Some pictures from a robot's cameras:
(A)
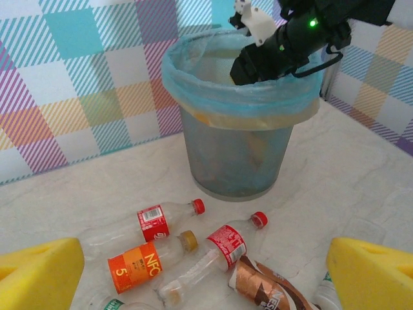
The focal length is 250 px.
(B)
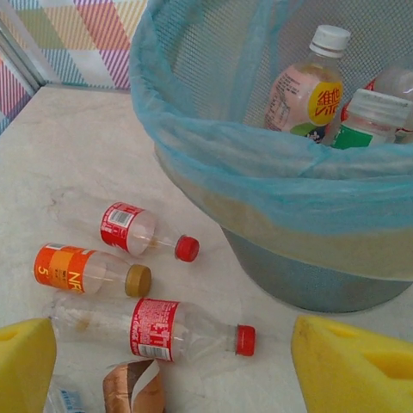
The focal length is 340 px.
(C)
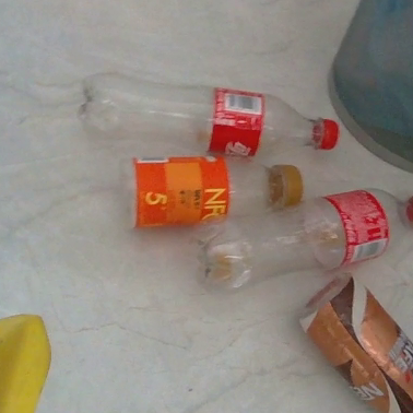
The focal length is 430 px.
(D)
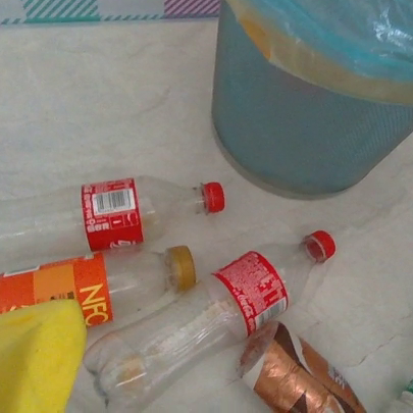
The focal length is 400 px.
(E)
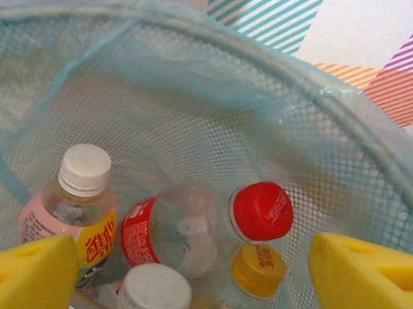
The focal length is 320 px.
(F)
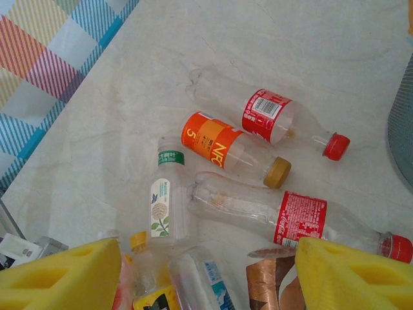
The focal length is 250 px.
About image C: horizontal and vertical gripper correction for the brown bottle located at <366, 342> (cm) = right by 9.3, down by 17.0
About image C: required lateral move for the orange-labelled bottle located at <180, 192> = left
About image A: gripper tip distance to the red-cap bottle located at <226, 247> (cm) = 34.7
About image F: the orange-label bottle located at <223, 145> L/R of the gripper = right
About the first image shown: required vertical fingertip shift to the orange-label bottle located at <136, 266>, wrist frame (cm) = down by 26.0
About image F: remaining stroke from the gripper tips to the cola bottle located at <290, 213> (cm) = 14.9
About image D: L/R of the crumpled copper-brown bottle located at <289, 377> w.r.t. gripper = right
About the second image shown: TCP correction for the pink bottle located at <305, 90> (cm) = right by 12.7, up by 3.2
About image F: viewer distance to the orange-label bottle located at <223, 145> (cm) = 32.8
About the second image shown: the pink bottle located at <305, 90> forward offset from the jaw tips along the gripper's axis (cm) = 26.4
